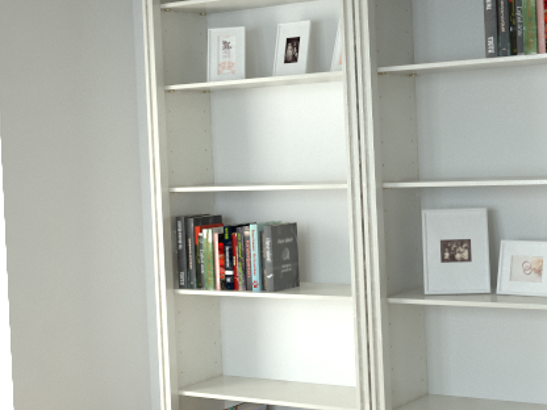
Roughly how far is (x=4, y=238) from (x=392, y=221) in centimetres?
150

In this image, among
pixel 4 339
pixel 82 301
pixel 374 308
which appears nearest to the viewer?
pixel 374 308

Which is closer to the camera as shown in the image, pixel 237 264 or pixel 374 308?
pixel 374 308

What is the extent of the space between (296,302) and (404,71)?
1132 millimetres

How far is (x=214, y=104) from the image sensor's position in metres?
4.92

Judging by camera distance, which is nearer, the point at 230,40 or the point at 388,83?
the point at 388,83

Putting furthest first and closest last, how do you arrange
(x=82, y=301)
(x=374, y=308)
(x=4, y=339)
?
1. (x=82, y=301)
2. (x=4, y=339)
3. (x=374, y=308)

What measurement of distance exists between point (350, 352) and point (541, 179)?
1208mm

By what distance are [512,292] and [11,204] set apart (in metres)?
1.93

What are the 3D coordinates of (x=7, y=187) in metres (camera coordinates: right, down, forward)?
(-1.03, -0.07, 4.52)

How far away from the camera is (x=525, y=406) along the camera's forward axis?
13.7 feet

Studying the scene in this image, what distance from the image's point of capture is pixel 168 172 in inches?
185

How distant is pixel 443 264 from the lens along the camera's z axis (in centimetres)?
417

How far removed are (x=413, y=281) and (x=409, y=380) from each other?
362mm

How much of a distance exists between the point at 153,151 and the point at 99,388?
106 centimetres

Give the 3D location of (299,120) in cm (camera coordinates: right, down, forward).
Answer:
(10, -34, 469)

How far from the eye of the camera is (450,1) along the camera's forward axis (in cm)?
428

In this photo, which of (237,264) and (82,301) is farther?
(82,301)

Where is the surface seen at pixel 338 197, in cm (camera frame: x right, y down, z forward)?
(26, -3, 461)

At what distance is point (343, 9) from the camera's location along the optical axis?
4103 mm

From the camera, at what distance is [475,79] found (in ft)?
13.9

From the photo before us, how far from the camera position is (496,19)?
3.83 meters

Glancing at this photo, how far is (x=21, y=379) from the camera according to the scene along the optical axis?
15.0ft
